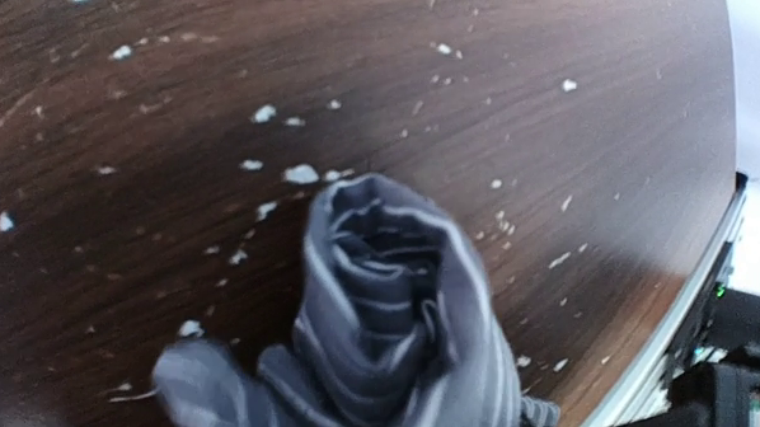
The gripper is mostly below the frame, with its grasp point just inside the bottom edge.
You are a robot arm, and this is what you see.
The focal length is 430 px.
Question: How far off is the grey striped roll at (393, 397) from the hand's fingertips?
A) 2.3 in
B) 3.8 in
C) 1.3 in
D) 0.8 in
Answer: D)

